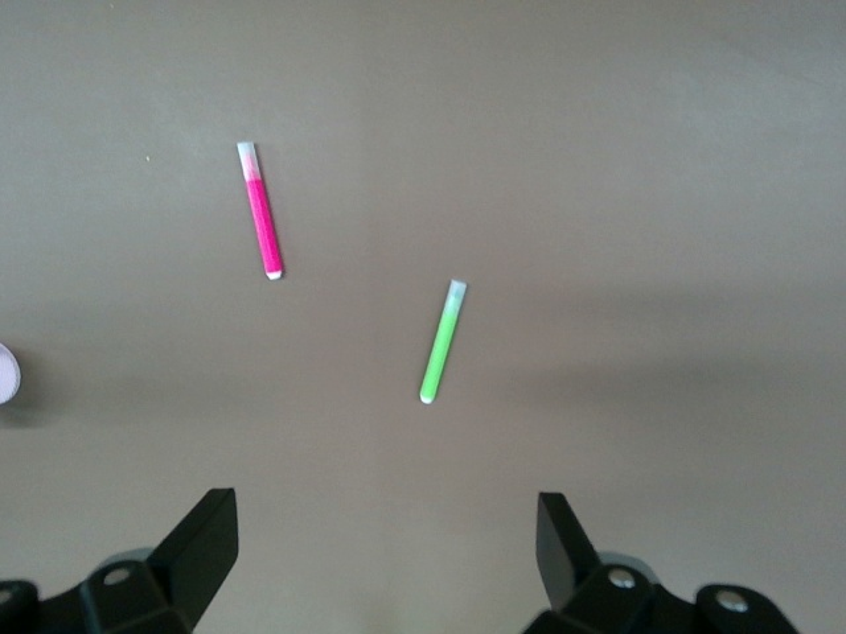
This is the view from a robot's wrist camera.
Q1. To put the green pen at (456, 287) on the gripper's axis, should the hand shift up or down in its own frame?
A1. To aim directly at the green pen at (456, 287), the end effector must shift, in its own frame, up.

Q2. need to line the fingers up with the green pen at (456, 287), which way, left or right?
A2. Should be right.

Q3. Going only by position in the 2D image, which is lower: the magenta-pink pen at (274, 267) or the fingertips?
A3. The fingertips are lower in the 2D image.

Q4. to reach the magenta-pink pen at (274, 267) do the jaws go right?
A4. No

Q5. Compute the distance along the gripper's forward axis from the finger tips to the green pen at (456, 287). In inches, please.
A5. Approximately 14.2 inches.

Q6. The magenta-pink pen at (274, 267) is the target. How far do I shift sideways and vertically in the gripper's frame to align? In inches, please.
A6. Move the gripper 5.5 inches to the left and 2.8 inches up.

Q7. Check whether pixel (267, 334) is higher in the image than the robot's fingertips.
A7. Yes.

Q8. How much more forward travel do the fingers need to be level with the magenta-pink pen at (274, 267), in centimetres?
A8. Close to 36.2 centimetres.

